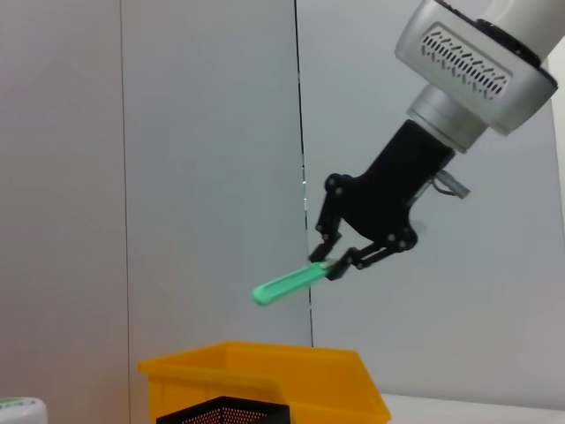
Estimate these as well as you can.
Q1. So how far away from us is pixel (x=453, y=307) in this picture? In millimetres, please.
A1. 829mm

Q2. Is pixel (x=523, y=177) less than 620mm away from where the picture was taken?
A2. no

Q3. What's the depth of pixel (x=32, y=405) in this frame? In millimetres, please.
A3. 174mm

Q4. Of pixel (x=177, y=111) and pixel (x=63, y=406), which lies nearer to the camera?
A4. pixel (x=63, y=406)

